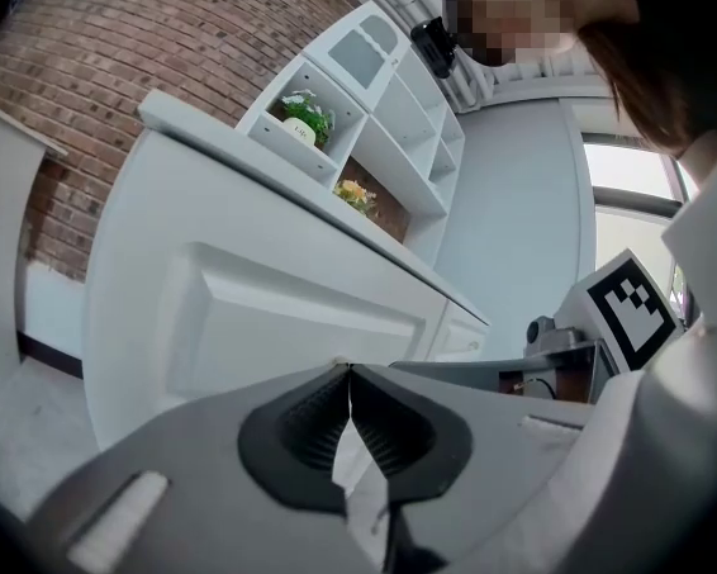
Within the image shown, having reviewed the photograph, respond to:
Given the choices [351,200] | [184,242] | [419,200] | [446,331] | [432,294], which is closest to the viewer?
[184,242]

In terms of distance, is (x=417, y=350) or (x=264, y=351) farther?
(x=417, y=350)

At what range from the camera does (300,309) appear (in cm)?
14.4

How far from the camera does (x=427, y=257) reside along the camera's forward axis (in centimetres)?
101.7

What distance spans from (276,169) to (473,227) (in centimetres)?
139.1

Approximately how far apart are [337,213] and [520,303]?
3.954 ft

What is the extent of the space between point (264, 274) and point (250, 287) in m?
0.012

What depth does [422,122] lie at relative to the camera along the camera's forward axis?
74.1 centimetres

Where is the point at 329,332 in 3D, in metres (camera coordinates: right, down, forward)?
(-0.025, 0.040, 0.166)

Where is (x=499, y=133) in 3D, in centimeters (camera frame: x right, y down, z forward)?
(119.6, -124.4, 110.8)

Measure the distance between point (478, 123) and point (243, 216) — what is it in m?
2.194

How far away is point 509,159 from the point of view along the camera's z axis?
3.421ft

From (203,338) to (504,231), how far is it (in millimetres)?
1431

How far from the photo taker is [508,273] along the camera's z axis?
97.3cm

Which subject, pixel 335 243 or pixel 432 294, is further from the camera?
pixel 432 294

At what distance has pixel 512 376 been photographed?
0.079 meters

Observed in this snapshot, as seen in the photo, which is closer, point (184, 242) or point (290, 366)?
point (184, 242)

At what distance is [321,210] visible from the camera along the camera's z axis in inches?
4.98

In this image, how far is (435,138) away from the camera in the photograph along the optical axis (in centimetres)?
78.9

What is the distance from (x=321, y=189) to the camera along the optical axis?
0.121 meters

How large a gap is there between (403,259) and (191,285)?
18.5 centimetres

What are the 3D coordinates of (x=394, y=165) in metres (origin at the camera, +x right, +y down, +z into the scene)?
(0.164, -0.534, 0.745)

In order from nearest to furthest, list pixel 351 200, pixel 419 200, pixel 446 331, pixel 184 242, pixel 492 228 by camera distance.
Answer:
pixel 184 242, pixel 446 331, pixel 351 200, pixel 419 200, pixel 492 228
